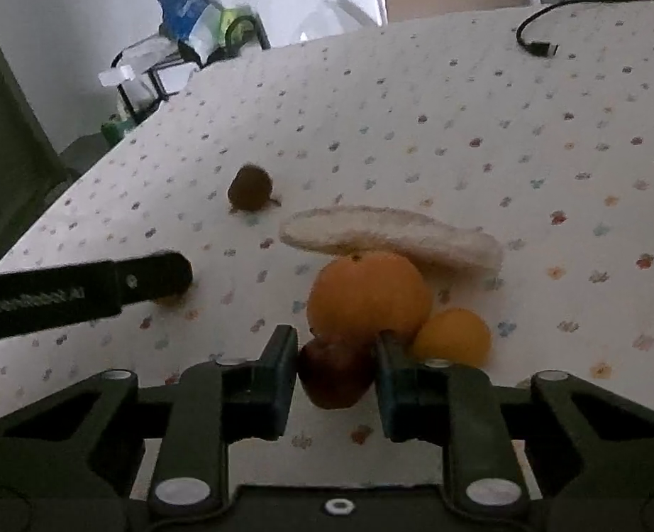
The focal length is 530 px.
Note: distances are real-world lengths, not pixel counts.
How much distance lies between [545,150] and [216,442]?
23.0 centimetres

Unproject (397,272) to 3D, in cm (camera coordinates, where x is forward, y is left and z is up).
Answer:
(17.6, -2.3, -0.2)

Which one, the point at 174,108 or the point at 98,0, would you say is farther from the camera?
the point at 98,0

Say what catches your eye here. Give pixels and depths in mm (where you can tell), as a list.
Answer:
- dark brown fruit (248, 189): 283 mm
- apple (335, 372): 124 mm
- black cable (540, 50)

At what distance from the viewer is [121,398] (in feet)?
0.271

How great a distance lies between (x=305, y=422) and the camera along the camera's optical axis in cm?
17.9

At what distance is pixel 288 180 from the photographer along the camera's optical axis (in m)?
0.304

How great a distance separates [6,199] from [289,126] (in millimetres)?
2447

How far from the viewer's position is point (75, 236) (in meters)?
0.341

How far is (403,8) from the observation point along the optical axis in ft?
4.885

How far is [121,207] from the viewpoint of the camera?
0.349 m

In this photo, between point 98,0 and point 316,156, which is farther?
point 98,0

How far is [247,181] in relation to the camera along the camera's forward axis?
283 millimetres

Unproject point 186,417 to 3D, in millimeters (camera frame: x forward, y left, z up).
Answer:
(78, 22, -24)

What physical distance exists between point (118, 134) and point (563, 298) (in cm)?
215.8

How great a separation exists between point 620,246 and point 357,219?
10.6 cm

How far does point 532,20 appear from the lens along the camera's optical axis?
36.8cm

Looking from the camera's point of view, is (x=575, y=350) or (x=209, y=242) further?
(x=209, y=242)
